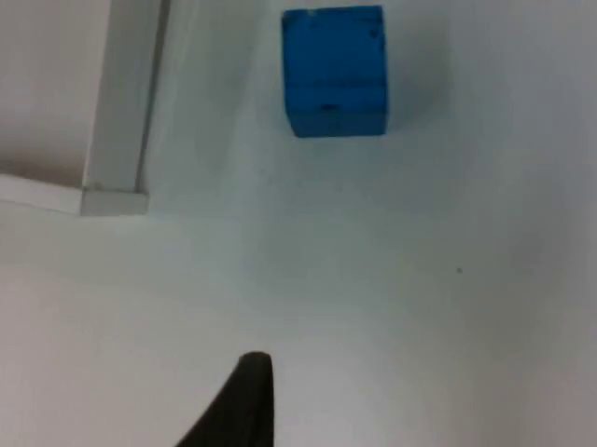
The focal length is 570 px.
Prompt: How far away does the surface at (433,109) sit from the point where this was shot?
Response: 0.313 m

Prompt: Estimate the camera's range to the surface at (63,57).
Response: 0.331 m

Prompt: Could you estimate how far the surface at (130,197) is from the camera?
Response: 0.300 m

Prompt: how far apart the surface at (377,169) and the surface at (240,328)
Response: 0.115 m

